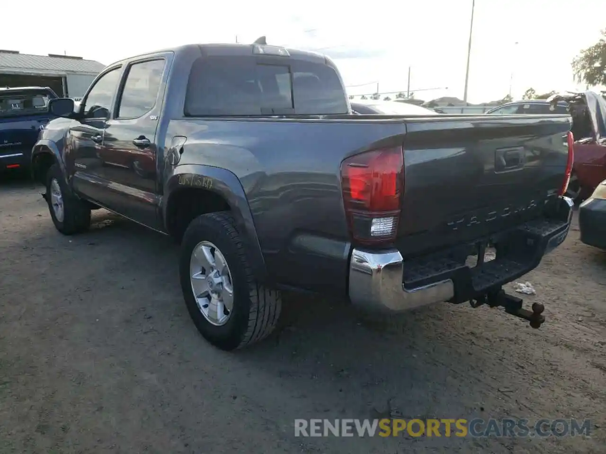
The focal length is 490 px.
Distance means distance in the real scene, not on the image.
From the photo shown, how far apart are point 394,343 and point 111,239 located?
382cm

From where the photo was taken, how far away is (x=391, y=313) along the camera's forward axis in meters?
2.34

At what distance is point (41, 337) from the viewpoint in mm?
3416

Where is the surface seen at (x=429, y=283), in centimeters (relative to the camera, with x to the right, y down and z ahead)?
(62, 28, 239)

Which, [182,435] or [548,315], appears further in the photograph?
[548,315]

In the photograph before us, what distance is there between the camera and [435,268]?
2492mm

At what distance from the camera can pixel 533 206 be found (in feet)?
10.0

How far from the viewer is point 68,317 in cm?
372

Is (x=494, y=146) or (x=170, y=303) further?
(x=170, y=303)

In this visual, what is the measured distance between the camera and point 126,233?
19.7ft

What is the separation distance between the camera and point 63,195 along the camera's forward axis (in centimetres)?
557

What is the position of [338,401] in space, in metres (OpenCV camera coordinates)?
(0.19, 0.96, 2.68)

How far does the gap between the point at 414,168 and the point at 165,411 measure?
1800 mm

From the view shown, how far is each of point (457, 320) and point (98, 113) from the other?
359cm

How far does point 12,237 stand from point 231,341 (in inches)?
167

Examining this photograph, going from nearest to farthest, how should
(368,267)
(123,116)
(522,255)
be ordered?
1. (368,267)
2. (522,255)
3. (123,116)

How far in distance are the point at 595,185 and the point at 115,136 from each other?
20.7 ft

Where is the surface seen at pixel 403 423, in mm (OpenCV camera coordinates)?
(513, 1011, 2508)

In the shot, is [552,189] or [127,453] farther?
[552,189]

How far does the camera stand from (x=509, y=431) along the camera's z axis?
2.45 m

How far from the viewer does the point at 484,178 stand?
257cm

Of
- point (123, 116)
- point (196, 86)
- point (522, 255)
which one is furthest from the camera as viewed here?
point (123, 116)

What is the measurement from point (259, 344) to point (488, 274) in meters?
1.53
